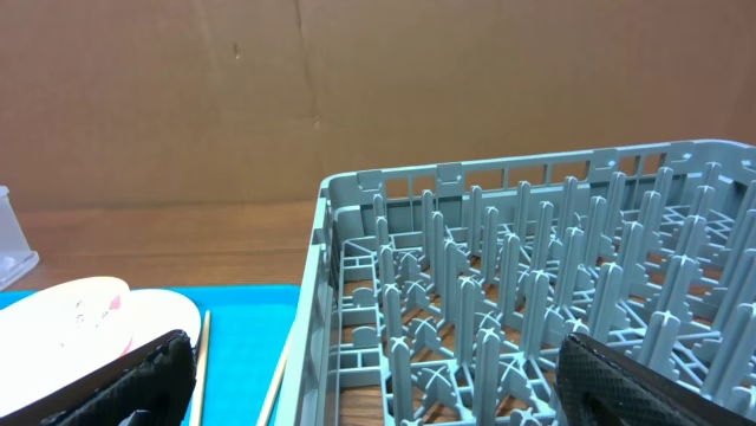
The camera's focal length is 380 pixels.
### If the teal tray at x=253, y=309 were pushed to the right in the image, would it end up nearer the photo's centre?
Yes

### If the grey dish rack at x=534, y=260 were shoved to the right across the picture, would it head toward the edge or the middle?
The edge

